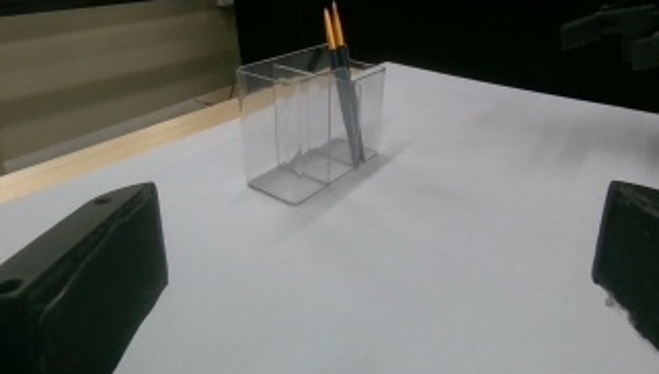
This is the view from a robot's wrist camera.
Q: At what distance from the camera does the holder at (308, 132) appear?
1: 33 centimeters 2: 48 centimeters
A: 1: 33 centimeters
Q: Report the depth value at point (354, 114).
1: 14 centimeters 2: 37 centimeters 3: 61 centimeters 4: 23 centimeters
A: 2: 37 centimeters
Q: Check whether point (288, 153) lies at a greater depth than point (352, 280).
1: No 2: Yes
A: 2: Yes
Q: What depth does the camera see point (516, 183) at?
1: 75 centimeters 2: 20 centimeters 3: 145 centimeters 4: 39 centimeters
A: 4: 39 centimeters
